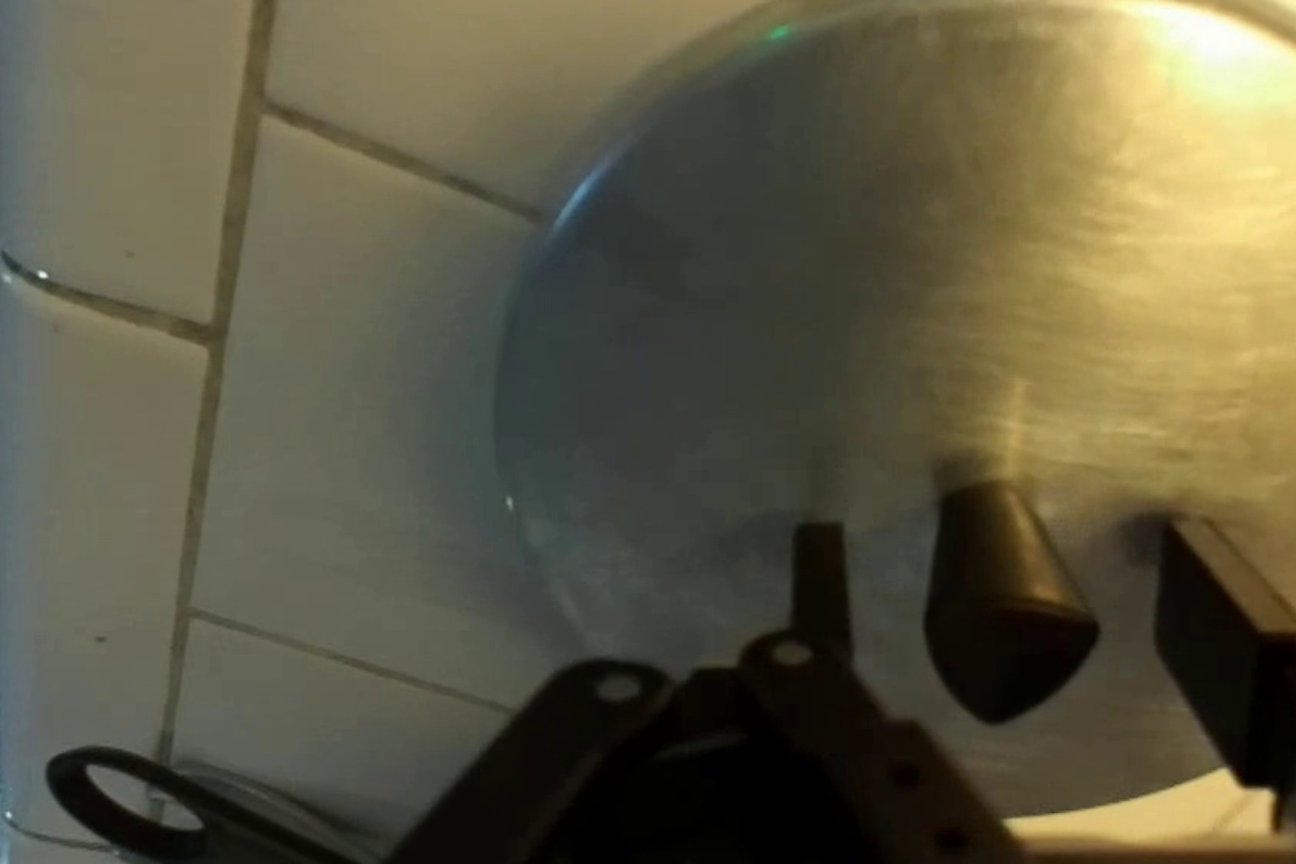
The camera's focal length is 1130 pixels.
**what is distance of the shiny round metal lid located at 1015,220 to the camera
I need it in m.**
Roughly 0.142 meters.

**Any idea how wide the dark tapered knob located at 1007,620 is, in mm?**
Looks like 20 millimeters.

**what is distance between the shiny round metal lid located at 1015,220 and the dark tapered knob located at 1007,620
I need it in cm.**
Close to 5.0 centimeters.

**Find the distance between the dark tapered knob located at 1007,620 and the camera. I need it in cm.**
About 13.9 centimeters.

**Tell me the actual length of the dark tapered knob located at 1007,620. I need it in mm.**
Probably 31 millimeters.

